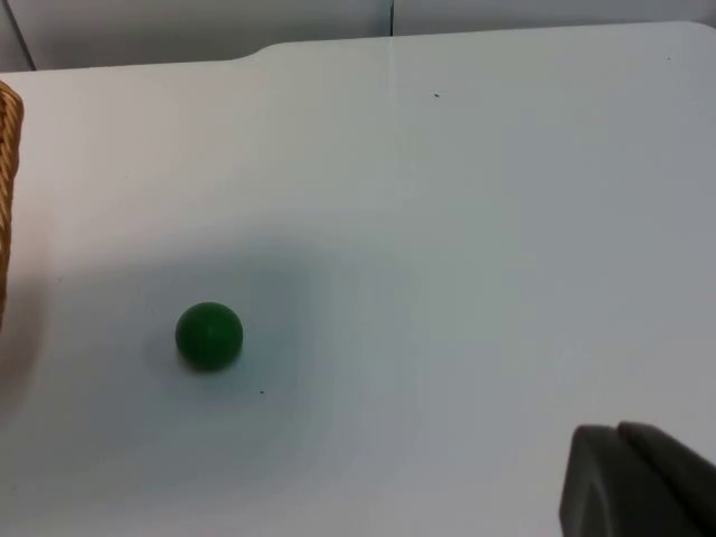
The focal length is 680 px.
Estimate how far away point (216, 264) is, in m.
0.53
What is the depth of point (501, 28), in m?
0.79
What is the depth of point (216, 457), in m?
0.43
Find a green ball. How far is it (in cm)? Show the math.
Position in the image: (209, 330)
Endpoints: (209, 302), (209, 370)
Apparent size = 370 - 302 = 68 px
Real size: about 4.5 cm
Depth = focal length * real size / apparent size = 680 * 4.5 / 68 = 45.0 cm
